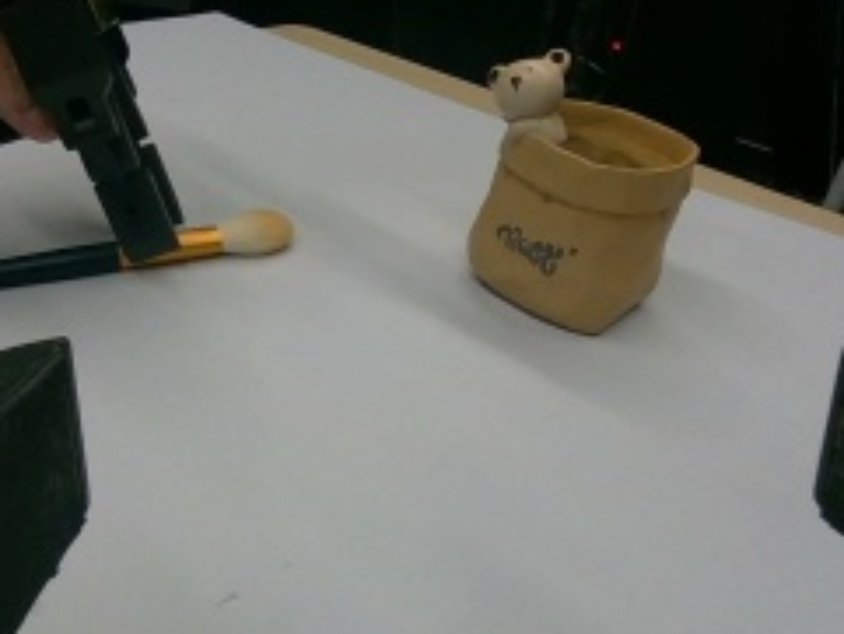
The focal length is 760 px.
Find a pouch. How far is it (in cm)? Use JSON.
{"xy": [583, 222], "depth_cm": 29.7}
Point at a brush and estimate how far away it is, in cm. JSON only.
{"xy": [64, 260], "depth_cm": 32.4}
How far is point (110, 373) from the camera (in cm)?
28.2
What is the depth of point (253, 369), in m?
0.289
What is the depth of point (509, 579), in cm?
21.9
